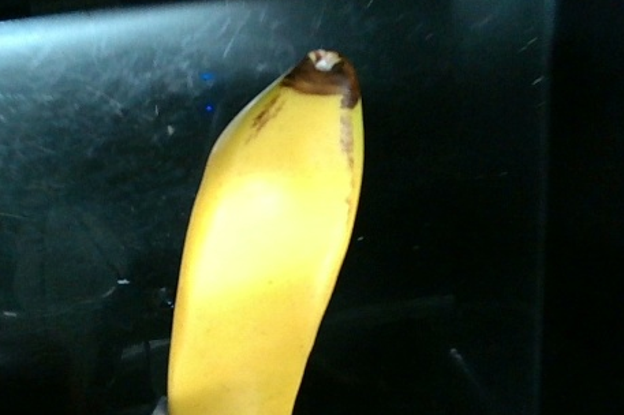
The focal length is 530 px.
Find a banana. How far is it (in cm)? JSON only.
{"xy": [271, 224], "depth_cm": 11.4}
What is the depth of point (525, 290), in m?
0.212
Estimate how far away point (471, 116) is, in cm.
18.7
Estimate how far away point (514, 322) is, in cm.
21.6
